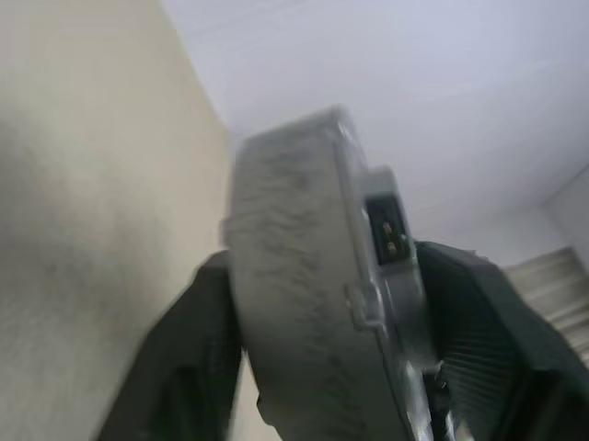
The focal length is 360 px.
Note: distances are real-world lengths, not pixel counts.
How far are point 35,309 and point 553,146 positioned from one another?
121.4cm

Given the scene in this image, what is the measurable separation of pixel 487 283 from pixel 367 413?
1.35 inches

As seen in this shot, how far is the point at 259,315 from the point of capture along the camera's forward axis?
0.240ft

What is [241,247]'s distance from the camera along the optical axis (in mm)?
77

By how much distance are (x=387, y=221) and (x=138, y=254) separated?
18.6cm

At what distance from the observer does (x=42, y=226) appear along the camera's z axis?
0.151 metres

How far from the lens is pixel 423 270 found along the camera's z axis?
8.5 centimetres

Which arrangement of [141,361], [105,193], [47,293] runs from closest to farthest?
[141,361] → [47,293] → [105,193]

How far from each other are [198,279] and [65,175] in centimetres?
13.6

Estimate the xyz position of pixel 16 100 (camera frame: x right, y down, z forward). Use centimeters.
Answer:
(-12.3, -5.5, 16.0)

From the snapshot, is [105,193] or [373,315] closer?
[373,315]

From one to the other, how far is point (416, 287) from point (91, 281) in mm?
153

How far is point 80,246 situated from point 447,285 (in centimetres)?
16.2

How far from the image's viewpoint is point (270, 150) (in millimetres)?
86

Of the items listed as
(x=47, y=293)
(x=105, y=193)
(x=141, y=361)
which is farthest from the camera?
(x=105, y=193)

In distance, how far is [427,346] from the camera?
0.076 metres

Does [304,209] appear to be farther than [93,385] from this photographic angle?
No

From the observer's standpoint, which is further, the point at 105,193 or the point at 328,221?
the point at 105,193

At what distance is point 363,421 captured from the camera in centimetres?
7.0

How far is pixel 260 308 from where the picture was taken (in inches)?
2.87

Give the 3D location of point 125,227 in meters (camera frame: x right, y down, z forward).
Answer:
(-0.101, 0.002, 0.219)

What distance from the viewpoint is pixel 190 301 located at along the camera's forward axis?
7.3 centimetres

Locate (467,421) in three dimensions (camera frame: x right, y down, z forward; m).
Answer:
(0.034, 0.039, 0.070)
